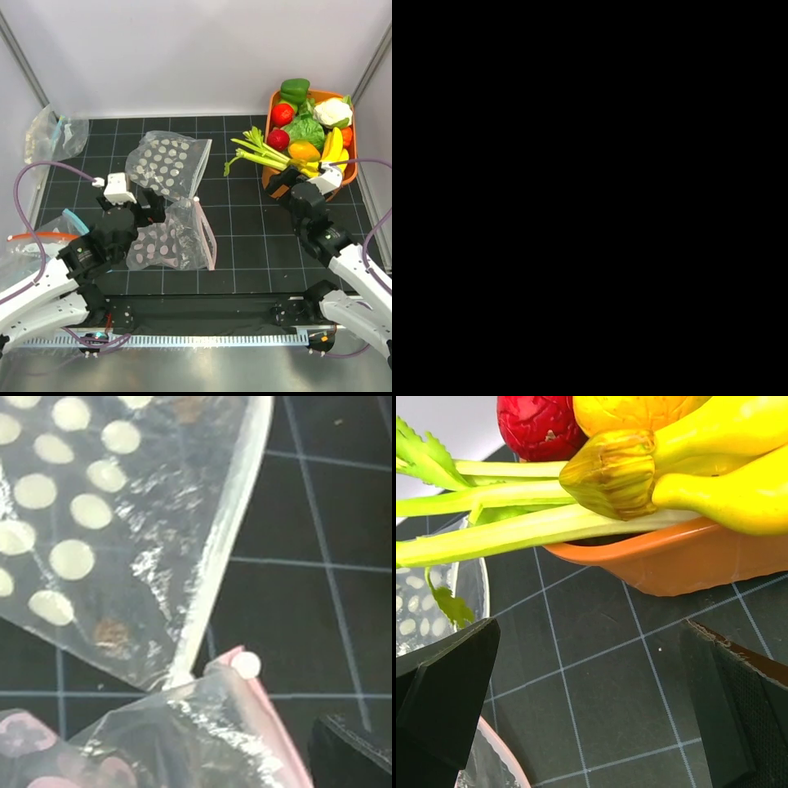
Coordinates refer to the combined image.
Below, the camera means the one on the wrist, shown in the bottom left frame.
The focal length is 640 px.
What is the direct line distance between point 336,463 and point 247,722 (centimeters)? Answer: 32.2 centimeters.
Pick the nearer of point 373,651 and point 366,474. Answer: Point 373,651.
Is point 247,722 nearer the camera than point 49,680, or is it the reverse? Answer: Point 247,722.
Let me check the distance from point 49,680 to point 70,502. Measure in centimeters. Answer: 13.4 centimeters.
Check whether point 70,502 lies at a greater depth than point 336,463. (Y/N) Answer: N.
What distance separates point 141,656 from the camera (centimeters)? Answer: 40.7 centimeters.
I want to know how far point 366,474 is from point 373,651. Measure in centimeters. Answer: 17.4 centimeters.
